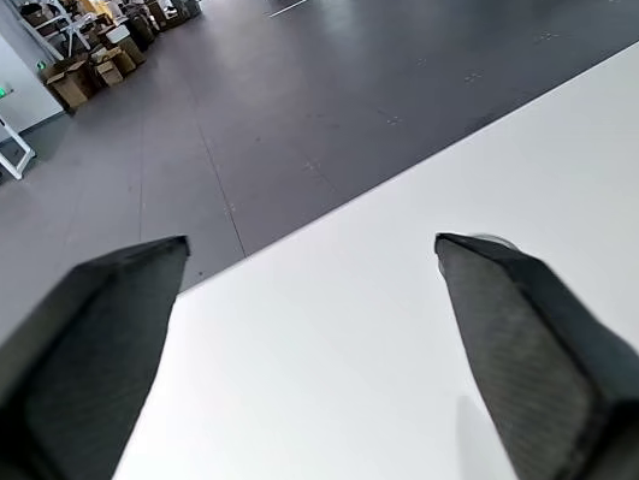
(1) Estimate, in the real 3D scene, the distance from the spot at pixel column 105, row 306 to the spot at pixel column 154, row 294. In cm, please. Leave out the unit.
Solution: 1.8
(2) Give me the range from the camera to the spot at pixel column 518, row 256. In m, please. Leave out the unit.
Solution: 0.068
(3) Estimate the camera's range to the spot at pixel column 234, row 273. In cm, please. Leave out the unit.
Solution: 40.3
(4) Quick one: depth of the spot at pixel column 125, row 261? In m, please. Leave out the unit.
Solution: 0.075
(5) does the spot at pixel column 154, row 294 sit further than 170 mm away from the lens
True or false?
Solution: false
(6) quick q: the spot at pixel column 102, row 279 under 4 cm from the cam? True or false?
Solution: false
